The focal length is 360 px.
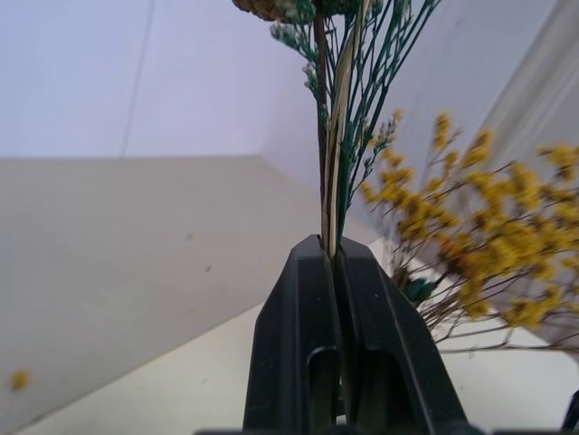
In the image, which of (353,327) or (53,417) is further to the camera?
(53,417)

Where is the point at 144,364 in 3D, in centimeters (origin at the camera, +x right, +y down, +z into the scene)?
(-12.9, 13.0, 31.4)

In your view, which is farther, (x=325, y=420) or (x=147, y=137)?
(x=147, y=137)

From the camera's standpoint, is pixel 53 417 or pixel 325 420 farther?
pixel 53 417

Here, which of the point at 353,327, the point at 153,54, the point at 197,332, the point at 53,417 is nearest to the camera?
the point at 353,327

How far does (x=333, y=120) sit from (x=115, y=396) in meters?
0.29

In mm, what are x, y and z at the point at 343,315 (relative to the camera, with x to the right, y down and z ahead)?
(11, 19, 71)

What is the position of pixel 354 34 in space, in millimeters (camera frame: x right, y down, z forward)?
(15, -44, 85)

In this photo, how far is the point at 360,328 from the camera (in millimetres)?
65

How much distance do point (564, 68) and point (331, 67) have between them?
1386mm

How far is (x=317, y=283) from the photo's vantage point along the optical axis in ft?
0.24

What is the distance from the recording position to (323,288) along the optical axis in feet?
0.24

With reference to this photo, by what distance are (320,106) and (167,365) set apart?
12.09 inches

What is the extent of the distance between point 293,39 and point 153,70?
59.6 cm

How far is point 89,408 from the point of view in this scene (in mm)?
266

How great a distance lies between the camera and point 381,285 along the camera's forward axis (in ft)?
0.24

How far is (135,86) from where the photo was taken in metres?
0.59

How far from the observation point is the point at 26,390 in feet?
0.86

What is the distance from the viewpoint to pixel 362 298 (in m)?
0.07

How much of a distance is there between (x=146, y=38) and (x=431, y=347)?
2.076 ft

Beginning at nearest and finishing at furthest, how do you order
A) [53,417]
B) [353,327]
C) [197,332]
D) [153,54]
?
[353,327]
[53,417]
[197,332]
[153,54]

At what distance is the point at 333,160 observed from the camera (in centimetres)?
8.8
